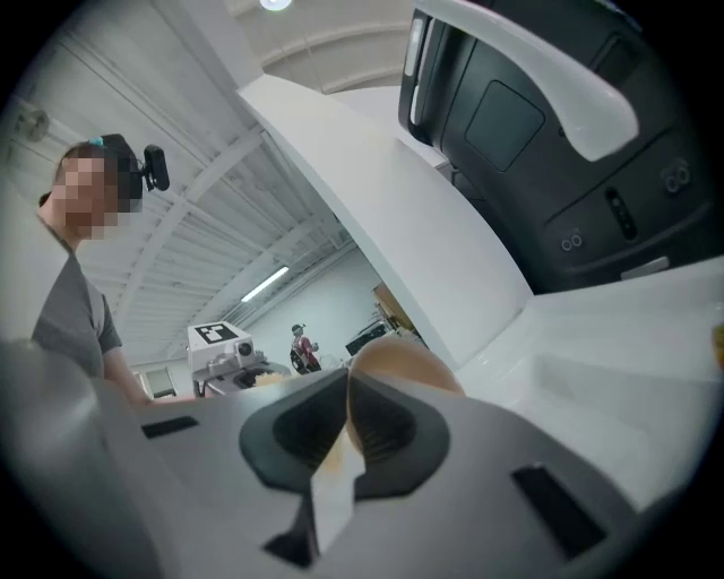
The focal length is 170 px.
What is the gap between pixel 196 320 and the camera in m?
3.116

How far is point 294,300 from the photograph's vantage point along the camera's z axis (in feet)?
13.698

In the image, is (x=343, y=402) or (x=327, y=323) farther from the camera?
(x=327, y=323)

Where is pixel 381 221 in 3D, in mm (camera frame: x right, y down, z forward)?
(61, -142, 339)

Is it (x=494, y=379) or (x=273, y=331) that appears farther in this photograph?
(x=273, y=331)

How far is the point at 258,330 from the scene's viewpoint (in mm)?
4228

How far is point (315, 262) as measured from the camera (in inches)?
161.90

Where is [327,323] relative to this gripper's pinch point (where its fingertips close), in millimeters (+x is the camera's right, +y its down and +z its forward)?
(-582, 770, 3835)

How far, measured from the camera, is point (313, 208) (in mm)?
2480

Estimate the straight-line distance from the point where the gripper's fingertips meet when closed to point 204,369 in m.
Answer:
0.192

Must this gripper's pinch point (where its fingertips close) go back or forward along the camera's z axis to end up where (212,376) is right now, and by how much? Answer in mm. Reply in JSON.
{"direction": "forward", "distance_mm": 48}

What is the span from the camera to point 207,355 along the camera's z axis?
0.167 m

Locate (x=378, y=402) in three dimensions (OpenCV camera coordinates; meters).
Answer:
(0.014, 0.059, 0.080)

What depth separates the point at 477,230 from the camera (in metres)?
0.308

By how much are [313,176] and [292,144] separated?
0.134 m

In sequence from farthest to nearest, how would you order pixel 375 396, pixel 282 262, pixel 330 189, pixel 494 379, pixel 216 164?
pixel 282 262 > pixel 216 164 > pixel 330 189 > pixel 494 379 > pixel 375 396

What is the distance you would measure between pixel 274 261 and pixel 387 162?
11.035 ft

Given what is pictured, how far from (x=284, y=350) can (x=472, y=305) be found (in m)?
4.494

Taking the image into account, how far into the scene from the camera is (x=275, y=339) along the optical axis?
4.112 metres

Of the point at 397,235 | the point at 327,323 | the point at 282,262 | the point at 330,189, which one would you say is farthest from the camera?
the point at 327,323

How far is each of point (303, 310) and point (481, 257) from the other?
411.3 cm

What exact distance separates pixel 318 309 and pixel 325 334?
2.014 ft

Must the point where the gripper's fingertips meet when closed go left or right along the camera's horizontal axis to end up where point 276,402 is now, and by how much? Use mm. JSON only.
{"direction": "left", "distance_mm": 27}

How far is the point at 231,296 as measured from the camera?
3.276 m

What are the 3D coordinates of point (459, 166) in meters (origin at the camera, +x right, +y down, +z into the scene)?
(0.277, -0.316, 0.342)

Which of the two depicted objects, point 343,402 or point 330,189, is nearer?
point 343,402

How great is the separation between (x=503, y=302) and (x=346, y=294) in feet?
12.195
